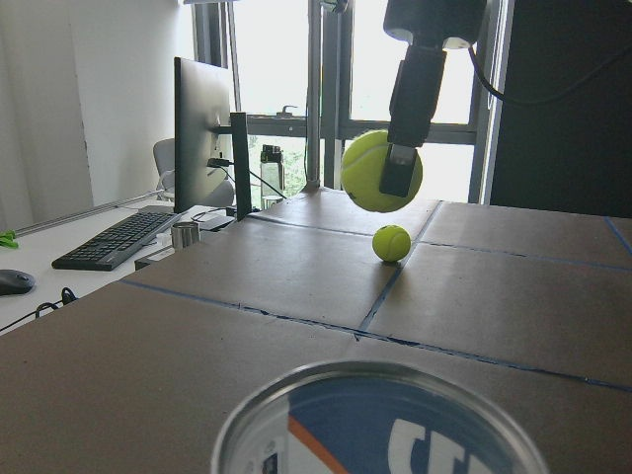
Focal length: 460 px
[request] Point (187, 61): more than 60 cm from the lens or not?
[A] No
[B] Yes
[reply] B
[request] Who's farther from the camera here, point (250, 407) or point (580, 228)?
[A] point (580, 228)
[B] point (250, 407)
[reply] A
[request] How much more remote from the camera is point (414, 276) than point (517, 350)?
[A] 40.6 cm
[B] 11.1 cm
[C] 77.8 cm
[D] 21.2 cm
[reply] D
[request] How far back from the lens is point (574, 319)?
[A] 140.8 cm
[B] 93.9 cm
[C] 62.6 cm
[reply] C
[request] Need depth of point (481, 330) from the camera.
[A] 59.4 cm
[B] 99.8 cm
[C] 167.8 cm
[D] 35.3 cm
[reply] A
